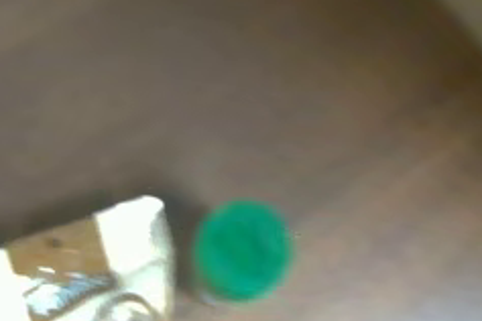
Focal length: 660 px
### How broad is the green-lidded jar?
6.7 cm

